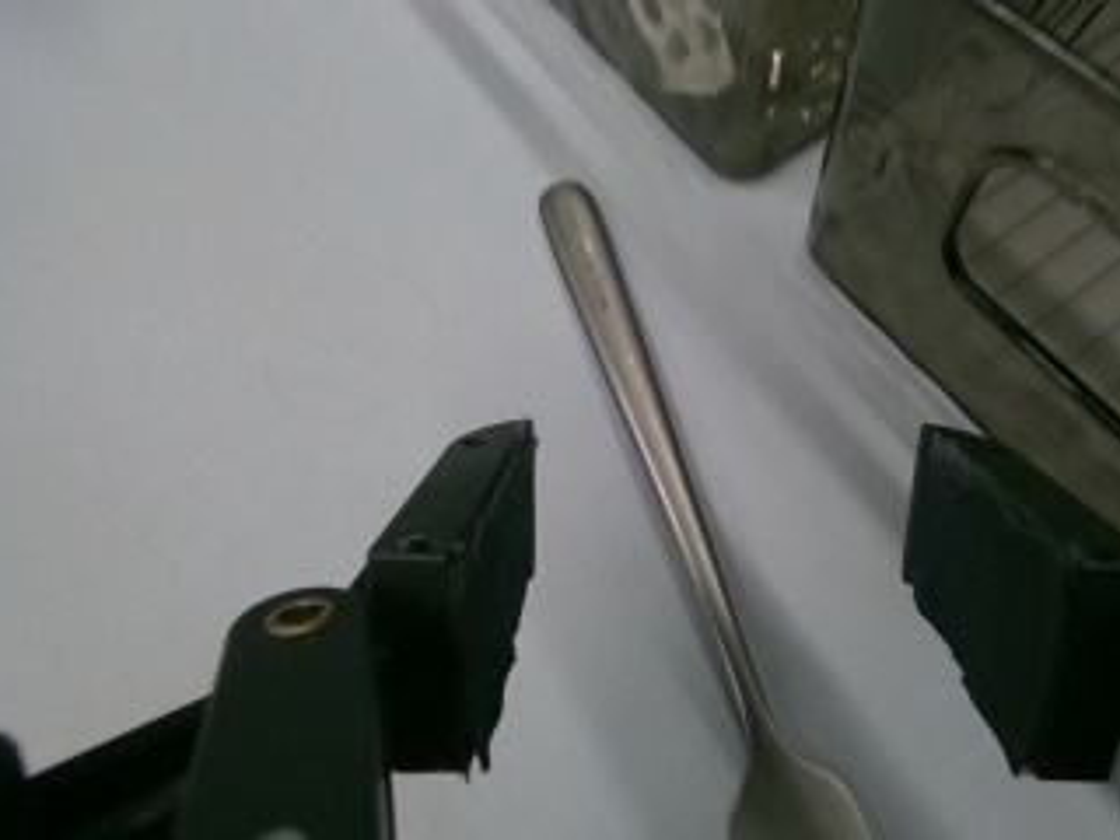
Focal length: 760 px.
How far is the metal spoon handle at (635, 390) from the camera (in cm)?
16.4
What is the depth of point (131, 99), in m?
0.20
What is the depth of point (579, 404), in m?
0.16
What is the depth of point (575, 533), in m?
0.15
